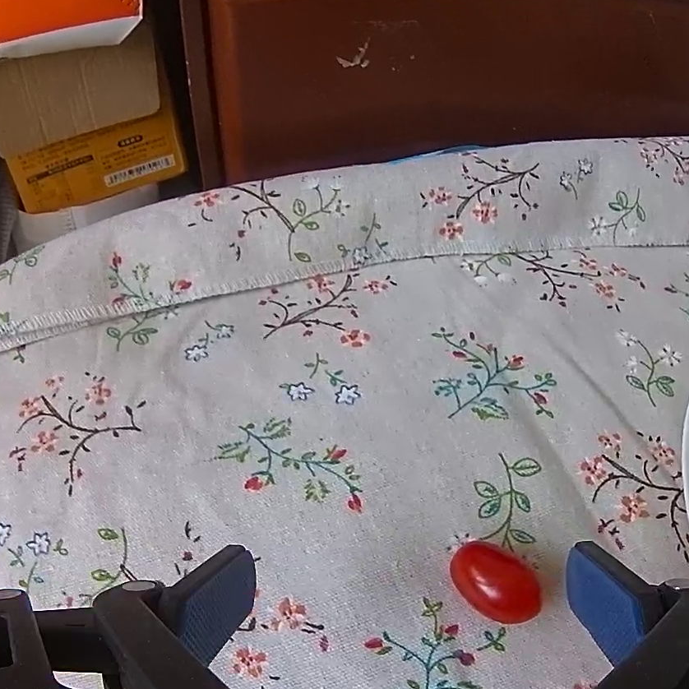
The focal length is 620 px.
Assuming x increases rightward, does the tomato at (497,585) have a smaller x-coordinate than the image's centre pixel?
no
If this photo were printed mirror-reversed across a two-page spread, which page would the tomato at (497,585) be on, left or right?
left
